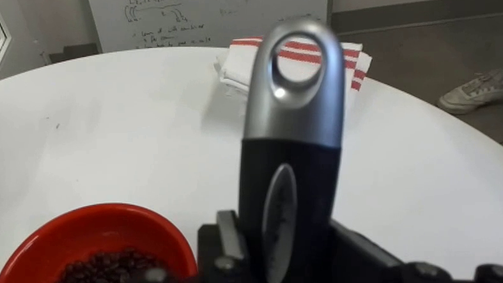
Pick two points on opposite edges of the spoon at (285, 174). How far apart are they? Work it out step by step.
Physical size ≈ 3.0 cm
Edges: (240, 171), (337, 178)
Apparent size = sqrt((337 - 240)^2 + (178 - 171)^2) = 97 px
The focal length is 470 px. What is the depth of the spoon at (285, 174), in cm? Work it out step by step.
Depth = focal length * physical size / apparent size = 470 * 3.0 / 97 = 14.5 cm
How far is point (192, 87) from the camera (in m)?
0.602
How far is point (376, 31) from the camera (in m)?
2.020
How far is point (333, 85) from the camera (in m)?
0.139
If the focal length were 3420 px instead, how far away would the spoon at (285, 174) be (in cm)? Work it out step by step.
Depth = focal length * physical size / apparent size = 3420 * 3.0 / 97 = 105.8 cm
